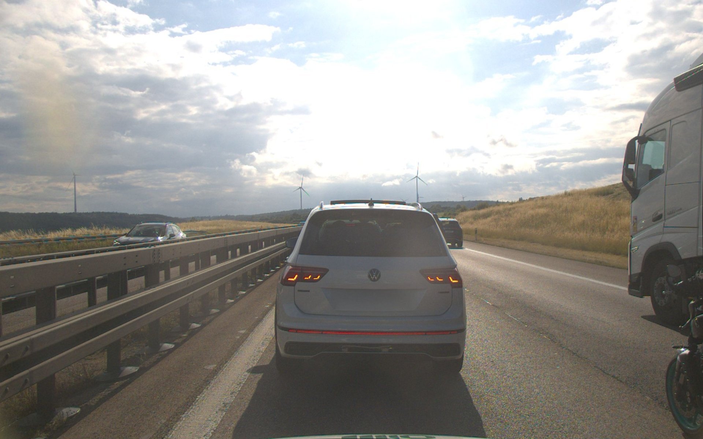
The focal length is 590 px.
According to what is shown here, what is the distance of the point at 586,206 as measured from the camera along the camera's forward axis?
5280 cm

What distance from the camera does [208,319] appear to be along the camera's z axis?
31.5 feet

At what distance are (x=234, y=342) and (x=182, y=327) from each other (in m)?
1.77

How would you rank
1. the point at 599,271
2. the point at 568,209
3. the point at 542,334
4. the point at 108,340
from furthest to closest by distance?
the point at 568,209, the point at 599,271, the point at 542,334, the point at 108,340

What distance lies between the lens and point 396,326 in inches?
203

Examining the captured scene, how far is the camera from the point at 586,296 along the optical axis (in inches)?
472

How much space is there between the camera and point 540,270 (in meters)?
18.6

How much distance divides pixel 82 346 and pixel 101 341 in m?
0.28

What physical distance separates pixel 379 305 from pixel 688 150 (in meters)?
5.98

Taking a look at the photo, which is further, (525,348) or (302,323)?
(525,348)

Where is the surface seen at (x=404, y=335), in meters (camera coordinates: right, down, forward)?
(0.39, 0.95, 4.92)

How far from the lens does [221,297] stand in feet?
37.9

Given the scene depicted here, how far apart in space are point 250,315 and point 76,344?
16.0 ft

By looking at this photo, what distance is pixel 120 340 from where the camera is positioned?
16.6 feet

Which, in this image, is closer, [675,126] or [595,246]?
[675,126]

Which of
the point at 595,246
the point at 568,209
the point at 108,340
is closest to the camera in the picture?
the point at 108,340

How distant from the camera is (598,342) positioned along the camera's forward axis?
24.1 ft

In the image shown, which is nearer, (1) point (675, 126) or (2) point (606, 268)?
(1) point (675, 126)

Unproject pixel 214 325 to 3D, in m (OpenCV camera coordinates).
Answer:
(-2.11, 1.54, 8.72)

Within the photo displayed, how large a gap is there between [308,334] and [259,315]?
438cm

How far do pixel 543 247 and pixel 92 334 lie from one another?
31.4m

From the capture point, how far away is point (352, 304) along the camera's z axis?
5.13m

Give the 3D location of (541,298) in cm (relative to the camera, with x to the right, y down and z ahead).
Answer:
(358, 153, 1145)
